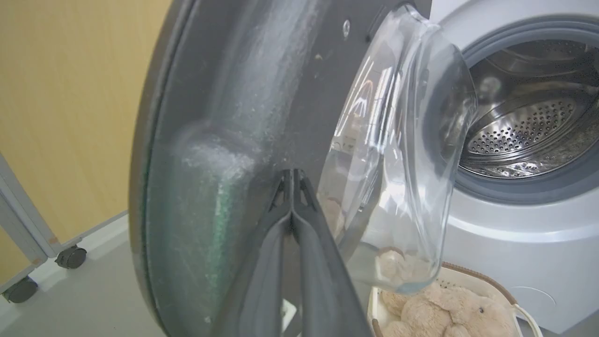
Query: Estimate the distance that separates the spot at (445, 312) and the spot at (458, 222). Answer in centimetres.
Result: 19.5cm
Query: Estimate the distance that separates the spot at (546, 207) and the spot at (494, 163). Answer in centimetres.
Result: 12.3cm
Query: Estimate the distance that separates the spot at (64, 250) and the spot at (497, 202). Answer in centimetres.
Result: 115.4cm
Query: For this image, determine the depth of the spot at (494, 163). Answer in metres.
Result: 0.460m
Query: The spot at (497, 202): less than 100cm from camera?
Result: Yes
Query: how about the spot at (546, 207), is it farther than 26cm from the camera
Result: Yes
